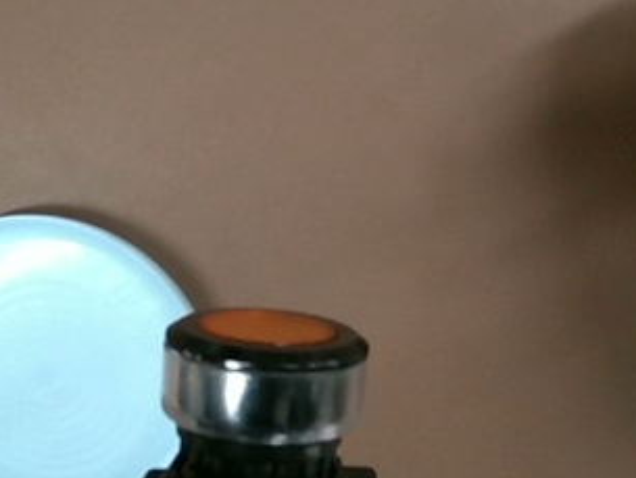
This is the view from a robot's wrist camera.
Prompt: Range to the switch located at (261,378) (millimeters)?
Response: 126 mm

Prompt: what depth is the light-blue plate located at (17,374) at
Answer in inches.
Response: 16.8 in

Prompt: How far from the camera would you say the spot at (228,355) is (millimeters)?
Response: 127 mm

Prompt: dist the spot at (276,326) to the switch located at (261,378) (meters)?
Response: 0.019 m

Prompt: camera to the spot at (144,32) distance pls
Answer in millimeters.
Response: 405 mm

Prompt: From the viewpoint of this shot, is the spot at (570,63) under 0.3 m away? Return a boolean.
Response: false

